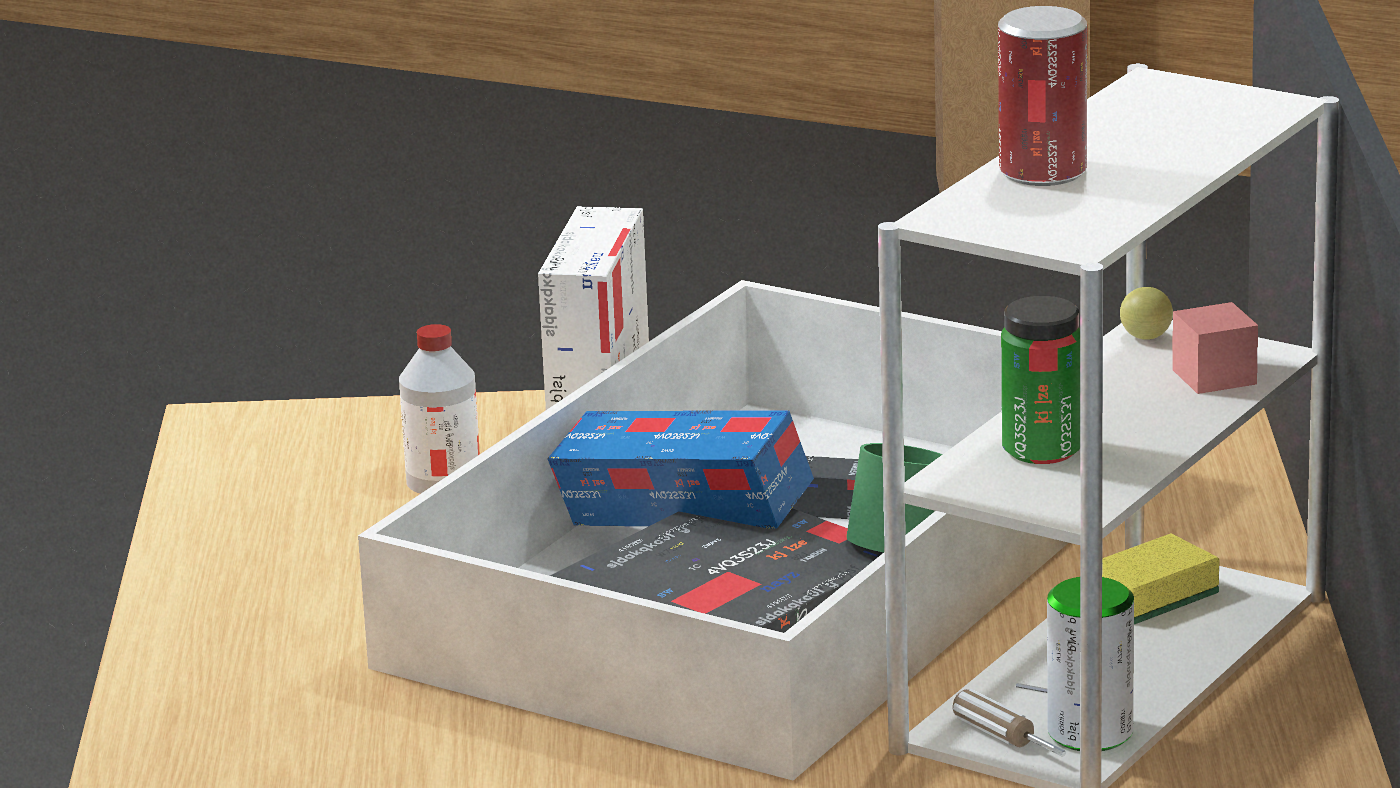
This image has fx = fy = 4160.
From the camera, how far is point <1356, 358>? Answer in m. 3.24 meters.
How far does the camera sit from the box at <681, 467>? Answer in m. 3.45 meters.
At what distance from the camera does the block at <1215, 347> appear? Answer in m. 3.27 meters.
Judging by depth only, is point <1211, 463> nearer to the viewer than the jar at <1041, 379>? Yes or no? No.
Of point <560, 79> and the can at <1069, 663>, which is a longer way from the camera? Point <560, 79>.
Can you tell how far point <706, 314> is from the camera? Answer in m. 3.73 meters.
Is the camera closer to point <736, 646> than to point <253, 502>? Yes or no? Yes.
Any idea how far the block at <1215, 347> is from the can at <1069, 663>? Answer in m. 0.29 meters.
